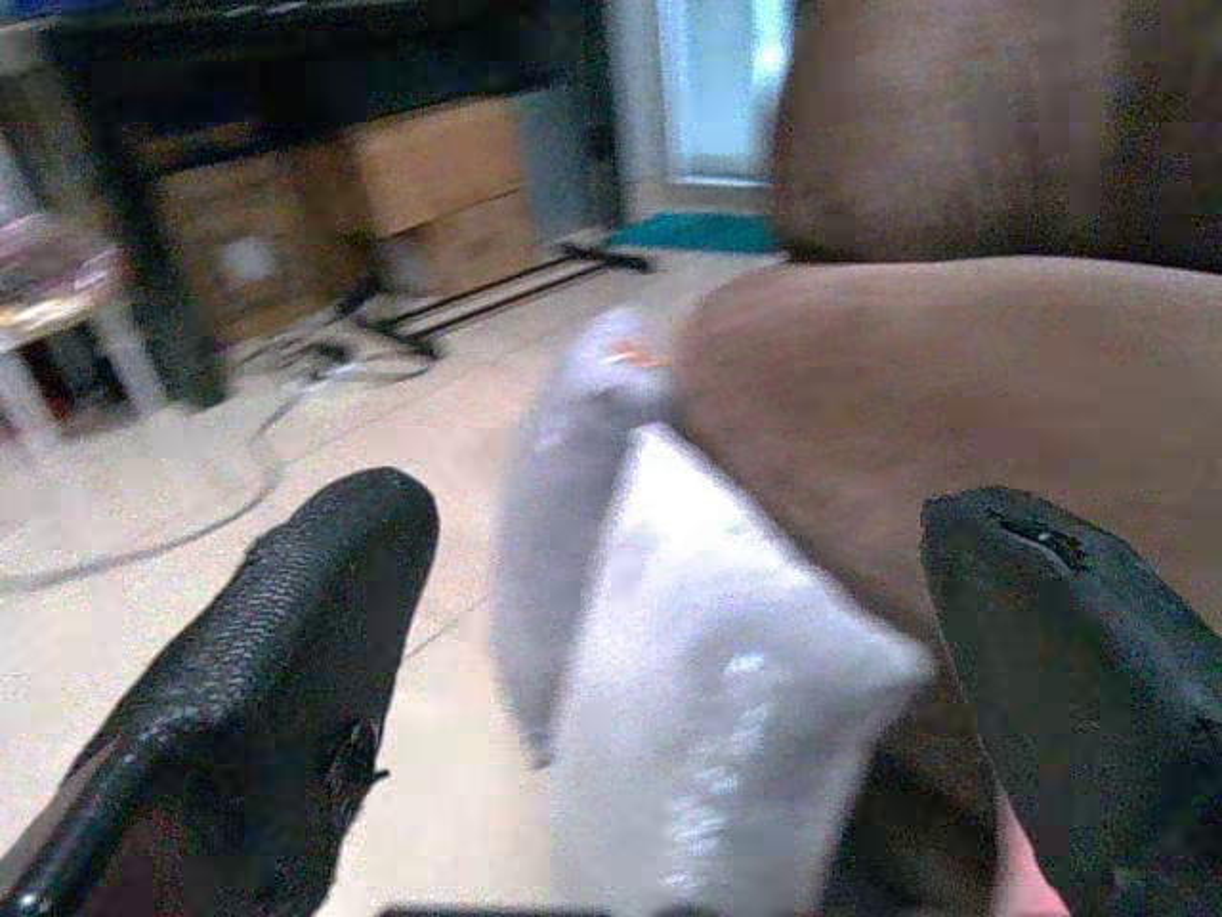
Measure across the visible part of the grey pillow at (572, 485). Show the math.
Actual size ≈ 40.7 cm
Endpoints: (502, 688), (632, 312)
Apparent size = √((632 − 502)² + (688 − 312)²) = 398 px
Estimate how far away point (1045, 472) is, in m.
0.414
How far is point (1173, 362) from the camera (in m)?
0.480
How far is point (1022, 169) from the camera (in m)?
0.750
